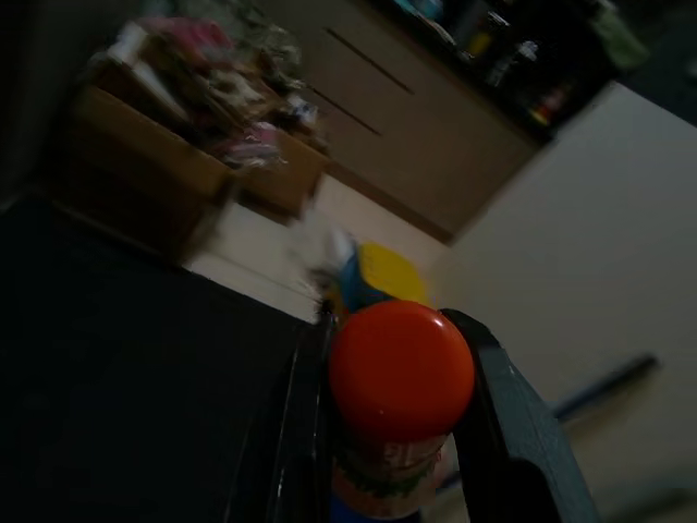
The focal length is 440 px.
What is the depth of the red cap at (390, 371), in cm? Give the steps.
Actual size ~ 2.4 cm
Edge pixels: (329, 371), (473, 371)
Size in pixels = 473 - 329 = 144 px
Distance from the camera = focal length * actual size / size in pixels = 440 * 2.4 / 144 = 7.3 cm
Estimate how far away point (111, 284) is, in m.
0.971
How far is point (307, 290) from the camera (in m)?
1.351
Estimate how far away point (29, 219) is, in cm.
95.4
